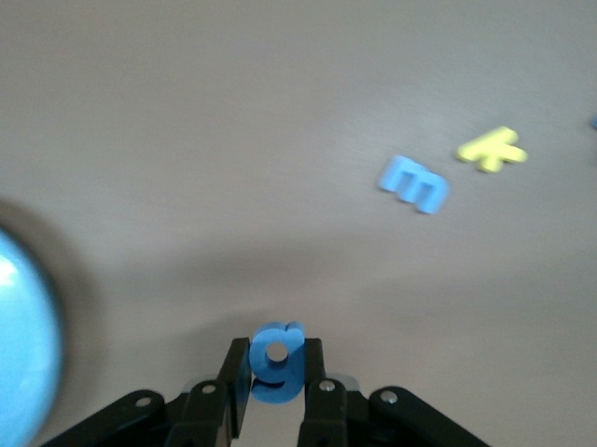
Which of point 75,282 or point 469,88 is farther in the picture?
point 75,282

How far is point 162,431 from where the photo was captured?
10.5 centimetres

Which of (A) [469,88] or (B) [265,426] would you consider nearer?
(A) [469,88]

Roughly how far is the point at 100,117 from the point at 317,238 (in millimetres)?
157

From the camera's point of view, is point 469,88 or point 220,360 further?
point 220,360

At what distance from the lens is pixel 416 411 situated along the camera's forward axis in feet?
0.334

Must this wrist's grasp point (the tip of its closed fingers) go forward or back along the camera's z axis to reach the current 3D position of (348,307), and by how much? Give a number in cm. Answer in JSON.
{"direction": "forward", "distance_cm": 6.3}

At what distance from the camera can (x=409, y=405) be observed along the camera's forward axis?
10.4 centimetres

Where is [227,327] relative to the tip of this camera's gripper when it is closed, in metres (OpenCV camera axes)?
(-0.036, 0.006, 0.068)

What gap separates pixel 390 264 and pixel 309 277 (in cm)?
5.1

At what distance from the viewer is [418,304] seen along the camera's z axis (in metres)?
0.224

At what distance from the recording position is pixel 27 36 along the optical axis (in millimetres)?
224

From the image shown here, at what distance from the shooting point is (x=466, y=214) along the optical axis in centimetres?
21.9

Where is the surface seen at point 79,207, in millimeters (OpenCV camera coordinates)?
(-142, -11, 231)

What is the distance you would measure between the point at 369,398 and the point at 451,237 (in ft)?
0.448

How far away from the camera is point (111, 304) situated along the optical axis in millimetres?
235

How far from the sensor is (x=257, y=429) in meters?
0.235

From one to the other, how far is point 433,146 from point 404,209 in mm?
41

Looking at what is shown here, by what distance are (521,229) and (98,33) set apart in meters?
0.287

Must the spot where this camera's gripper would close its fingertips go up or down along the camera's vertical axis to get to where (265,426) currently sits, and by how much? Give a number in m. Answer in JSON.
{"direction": "down", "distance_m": 0.072}

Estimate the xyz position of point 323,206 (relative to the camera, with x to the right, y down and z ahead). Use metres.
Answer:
(0.014, -0.012, 0.223)

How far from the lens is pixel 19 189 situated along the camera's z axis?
232mm

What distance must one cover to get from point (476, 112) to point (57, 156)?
0.860 ft

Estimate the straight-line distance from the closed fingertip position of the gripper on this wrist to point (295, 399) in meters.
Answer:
0.087

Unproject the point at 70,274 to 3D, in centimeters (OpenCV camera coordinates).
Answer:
(-15.1, 3.2, 23.4)
